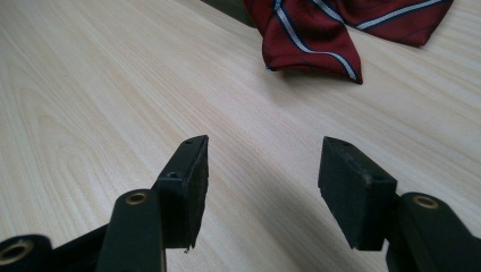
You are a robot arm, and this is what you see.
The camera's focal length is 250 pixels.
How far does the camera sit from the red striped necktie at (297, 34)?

Around 6.2 in

